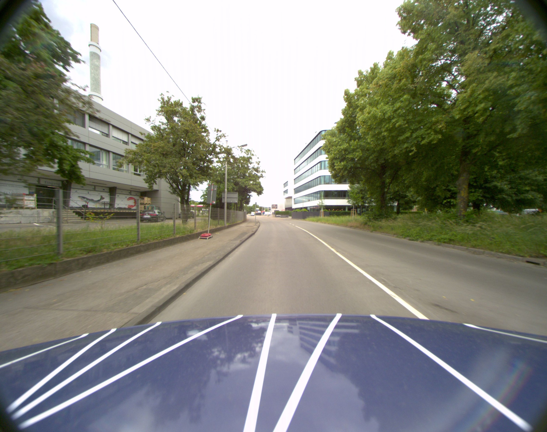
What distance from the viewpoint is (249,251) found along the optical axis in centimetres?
961

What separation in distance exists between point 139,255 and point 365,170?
19.2 metres

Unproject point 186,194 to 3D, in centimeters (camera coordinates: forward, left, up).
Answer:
(1478, 675, 182)

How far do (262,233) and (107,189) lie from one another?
70.6ft

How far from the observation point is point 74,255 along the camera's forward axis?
5043mm

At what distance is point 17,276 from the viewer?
3.64 metres

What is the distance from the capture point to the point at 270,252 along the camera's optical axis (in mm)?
9167

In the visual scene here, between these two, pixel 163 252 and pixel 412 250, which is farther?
pixel 412 250

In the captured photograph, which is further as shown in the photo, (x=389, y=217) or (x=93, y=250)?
(x=389, y=217)

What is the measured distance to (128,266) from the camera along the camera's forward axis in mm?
5877

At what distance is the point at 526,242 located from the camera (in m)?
6.58

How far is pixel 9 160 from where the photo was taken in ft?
12.8

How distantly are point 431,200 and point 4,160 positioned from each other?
89.0ft

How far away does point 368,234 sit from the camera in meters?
15.6

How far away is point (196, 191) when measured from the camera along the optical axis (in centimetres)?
1454

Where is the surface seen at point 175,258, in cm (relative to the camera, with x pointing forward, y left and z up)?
(721, 374, -153)

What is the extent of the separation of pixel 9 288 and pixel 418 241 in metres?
14.8

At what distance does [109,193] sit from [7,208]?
26919mm

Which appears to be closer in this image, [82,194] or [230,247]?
[230,247]

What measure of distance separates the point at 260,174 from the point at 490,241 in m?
35.5

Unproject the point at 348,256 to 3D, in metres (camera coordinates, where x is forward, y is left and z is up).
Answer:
(7.98, -3.06, -1.60)

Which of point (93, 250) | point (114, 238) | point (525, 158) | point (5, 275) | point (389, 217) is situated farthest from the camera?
point (389, 217)

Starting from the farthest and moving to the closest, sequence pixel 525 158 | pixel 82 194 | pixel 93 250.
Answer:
pixel 82 194
pixel 525 158
pixel 93 250
